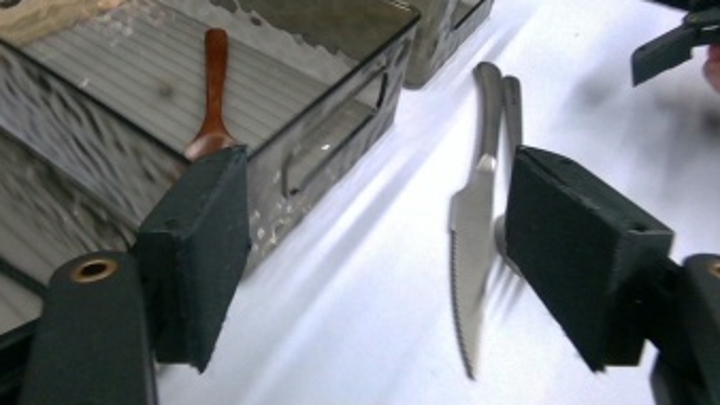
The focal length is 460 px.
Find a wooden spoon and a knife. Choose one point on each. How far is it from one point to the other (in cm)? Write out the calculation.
Wooden spoon: at (205, 139), depth ≈ 26.3 cm
Knife: at (471, 201), depth ≈ 25.2 cm
Offset in the image plane ≈ 15.2 cm
Depth offset = 26.3 − 25.2 = 1.1 cm
Total distance = √(offset in the image plane² + depth offset²) = √(15.2² + 1.1²) = 15.2 cm
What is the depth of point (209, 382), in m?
0.18
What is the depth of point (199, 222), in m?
0.07
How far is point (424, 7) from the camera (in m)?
0.28
